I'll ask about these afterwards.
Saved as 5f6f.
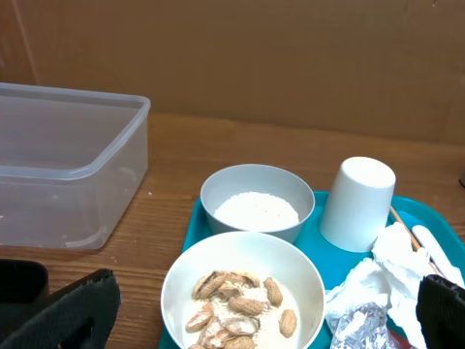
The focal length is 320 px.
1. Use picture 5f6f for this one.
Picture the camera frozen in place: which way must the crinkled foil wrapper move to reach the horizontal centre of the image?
Left
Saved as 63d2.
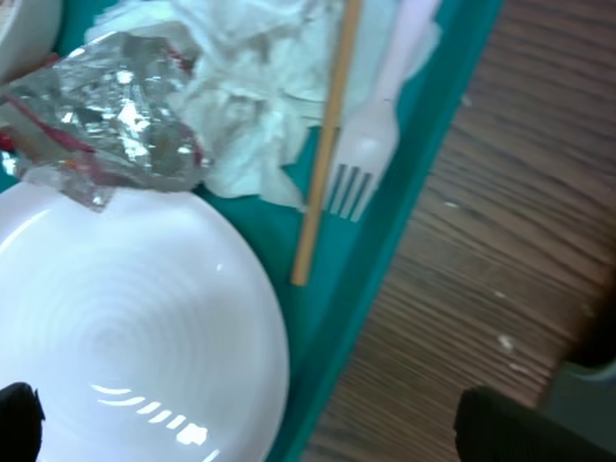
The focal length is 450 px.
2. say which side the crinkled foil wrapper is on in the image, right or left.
Left
